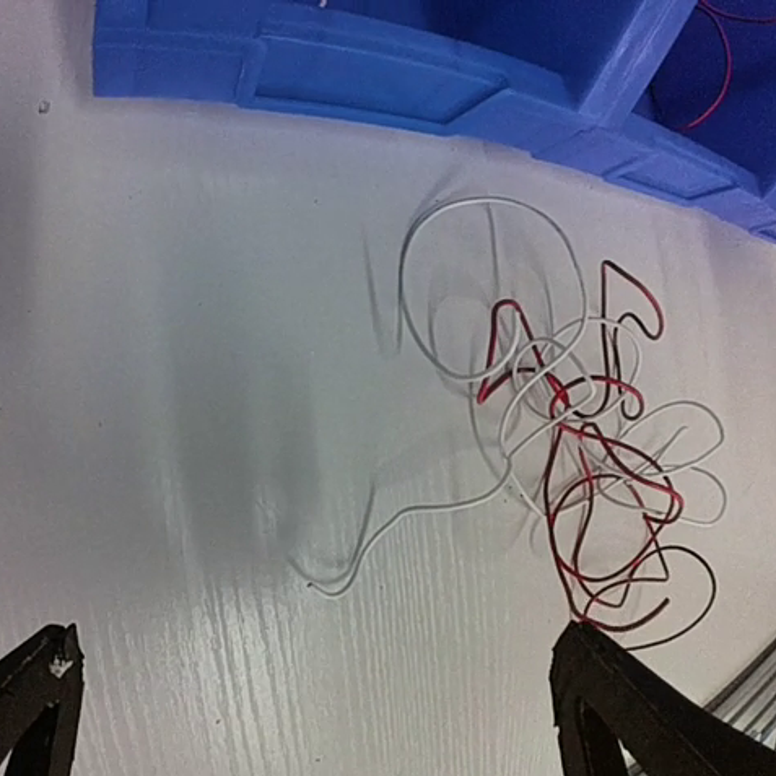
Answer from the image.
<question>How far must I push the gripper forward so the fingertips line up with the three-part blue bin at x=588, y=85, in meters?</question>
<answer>0.103</answer>
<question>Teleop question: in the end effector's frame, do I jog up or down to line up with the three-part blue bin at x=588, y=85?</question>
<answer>up</answer>
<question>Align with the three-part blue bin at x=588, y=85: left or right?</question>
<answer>right</answer>
